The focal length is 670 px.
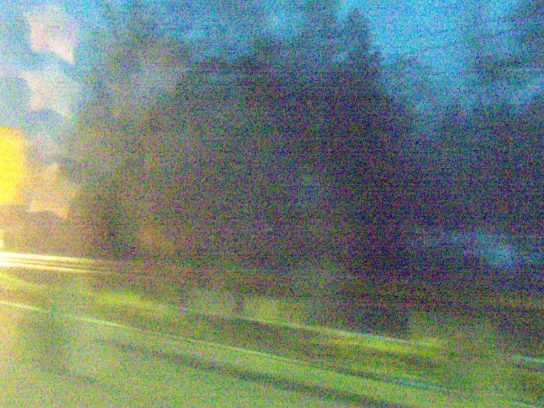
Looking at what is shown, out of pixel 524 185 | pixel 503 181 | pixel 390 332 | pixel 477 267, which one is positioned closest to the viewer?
pixel 503 181

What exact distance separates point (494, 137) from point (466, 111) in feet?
8.21

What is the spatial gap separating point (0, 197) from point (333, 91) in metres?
25.9

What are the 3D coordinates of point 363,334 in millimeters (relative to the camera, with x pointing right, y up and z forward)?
(5734, -7911, 41227)

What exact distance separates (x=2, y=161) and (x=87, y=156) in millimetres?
42846

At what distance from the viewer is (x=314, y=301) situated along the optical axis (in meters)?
7.72

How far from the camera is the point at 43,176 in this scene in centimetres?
1914

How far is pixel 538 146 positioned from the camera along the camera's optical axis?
3085 centimetres

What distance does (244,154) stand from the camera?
36.5 metres

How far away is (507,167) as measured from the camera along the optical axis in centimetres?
3122

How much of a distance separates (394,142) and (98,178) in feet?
83.1

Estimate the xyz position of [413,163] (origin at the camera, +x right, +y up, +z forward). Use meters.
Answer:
(15.07, 4.22, 69.84)

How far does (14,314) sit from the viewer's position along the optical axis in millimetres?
11267

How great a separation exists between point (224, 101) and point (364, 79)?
10.8 meters

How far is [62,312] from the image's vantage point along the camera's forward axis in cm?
1130

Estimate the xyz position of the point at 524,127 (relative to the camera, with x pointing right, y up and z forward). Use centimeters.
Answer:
(1201, 354, 3064)

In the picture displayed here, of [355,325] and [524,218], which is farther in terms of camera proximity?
[355,325]

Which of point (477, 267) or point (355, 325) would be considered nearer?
point (355, 325)

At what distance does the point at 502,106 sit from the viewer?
3627 centimetres

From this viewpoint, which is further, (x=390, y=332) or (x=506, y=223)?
(x=390, y=332)

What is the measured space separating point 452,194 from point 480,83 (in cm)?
3266

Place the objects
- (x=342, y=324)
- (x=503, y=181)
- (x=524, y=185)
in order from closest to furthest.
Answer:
(x=503, y=181)
(x=524, y=185)
(x=342, y=324)

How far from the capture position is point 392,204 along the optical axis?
66.9 metres
